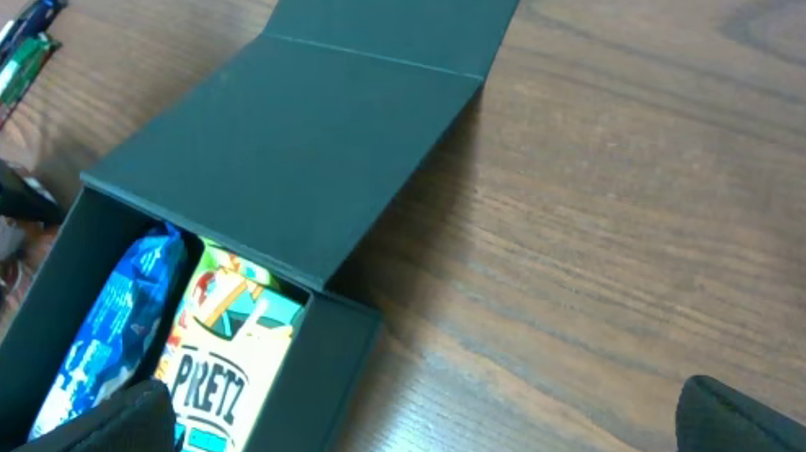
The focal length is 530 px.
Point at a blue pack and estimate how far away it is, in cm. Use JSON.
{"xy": [119, 325], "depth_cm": 34.6}
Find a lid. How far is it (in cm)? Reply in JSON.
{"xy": [271, 163], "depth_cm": 32.1}
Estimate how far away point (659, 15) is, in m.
0.325
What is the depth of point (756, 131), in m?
0.287
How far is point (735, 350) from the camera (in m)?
0.262
